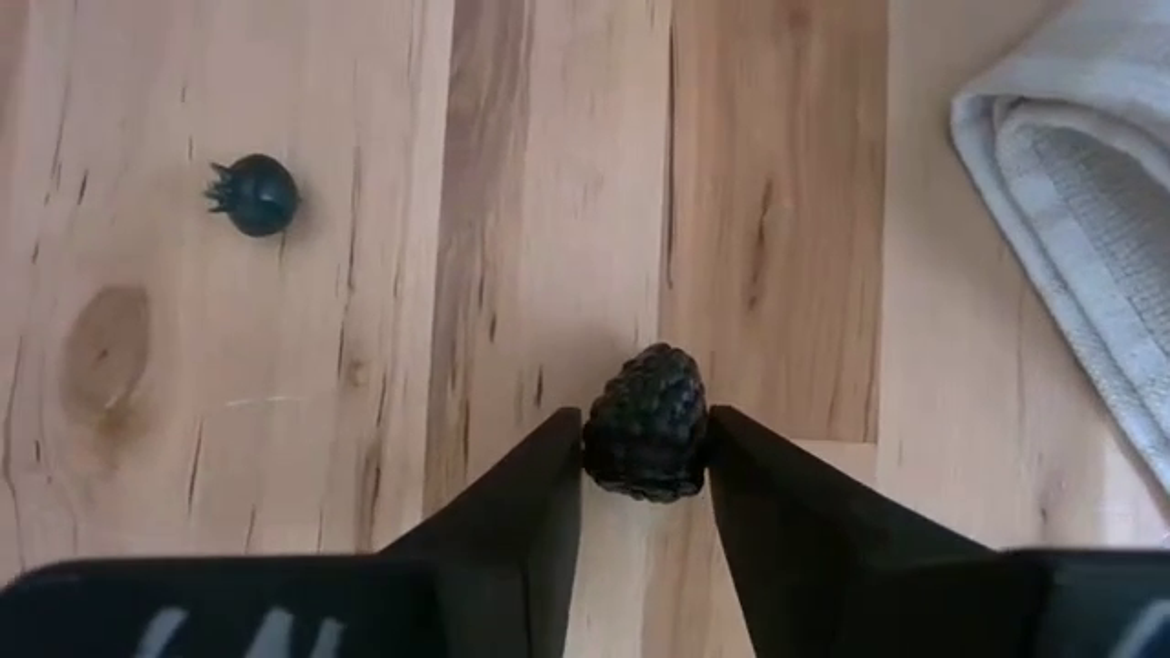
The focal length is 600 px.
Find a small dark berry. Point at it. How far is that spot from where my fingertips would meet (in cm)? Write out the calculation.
Where the fingertips would meet: pixel (654, 431), depth: about 10.9 cm
Small dark berry: pixel (255, 194), depth: about 11.1 cm
Ahead = object depth - fingertip depth = 11.1 - 10.9 = 0.2 cm
Right of the fingertips: about -7.5 cm
Down from the fingertips: about -4.4 cm
Total distance = sqrt(ahead^2 + right^2 + down^2) = sqrt(0.2^2 + (-7.5)^2 + (-4.4)^2) = 8.7 cm
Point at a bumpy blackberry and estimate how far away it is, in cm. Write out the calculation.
Location: (644, 424)
Edges: (642, 499), (648, 347)
Size in the image = sqrt((648 - 642)^2 + (499 - 347)^2) = 152 px
Actual size: about 2.6 cm
Depth = focal length * actual size / size in the image = 600 * 2.6 / 152 = 10.3 cm
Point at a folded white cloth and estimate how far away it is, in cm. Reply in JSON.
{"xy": [1079, 218], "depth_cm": 10.7}
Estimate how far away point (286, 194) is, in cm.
11.3
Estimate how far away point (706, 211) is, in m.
0.12
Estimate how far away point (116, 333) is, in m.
0.12
